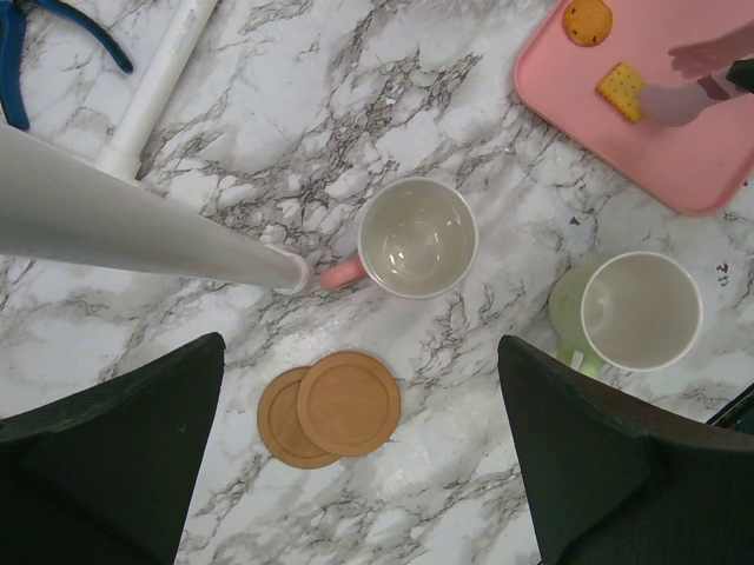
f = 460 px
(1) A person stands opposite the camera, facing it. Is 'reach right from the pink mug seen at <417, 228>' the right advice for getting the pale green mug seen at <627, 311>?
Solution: no
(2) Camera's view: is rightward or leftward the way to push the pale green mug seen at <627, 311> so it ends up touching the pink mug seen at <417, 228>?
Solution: leftward
